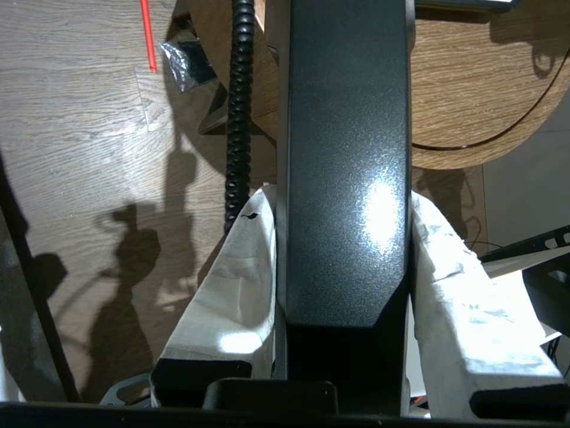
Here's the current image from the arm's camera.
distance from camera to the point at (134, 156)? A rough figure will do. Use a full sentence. Seen from the camera, the point at (134, 156) lies at a depth of 32 inches.
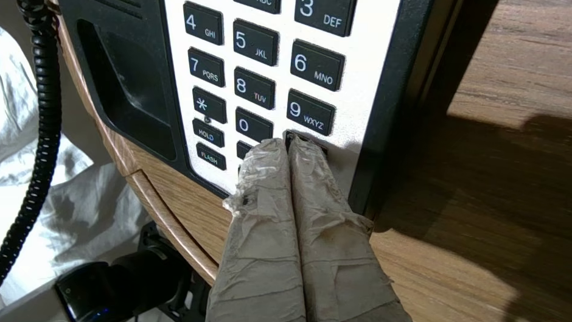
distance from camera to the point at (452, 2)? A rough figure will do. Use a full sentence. Seen from the camera, the point at (452, 2) lies at a depth of 4 inches.
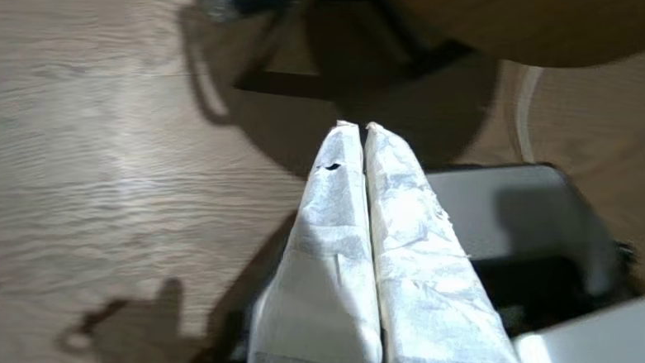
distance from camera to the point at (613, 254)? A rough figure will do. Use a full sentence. Seen from the camera, the point at (613, 254) lies at a depth of 24 inches.
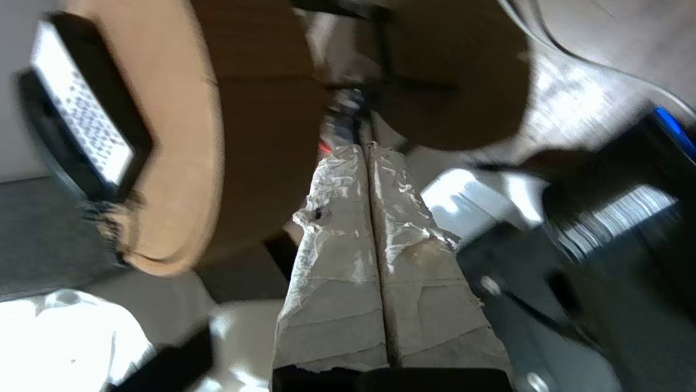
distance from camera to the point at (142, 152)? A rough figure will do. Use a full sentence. Seen from the camera, the point at (142, 152) lies at a depth of 19 inches.
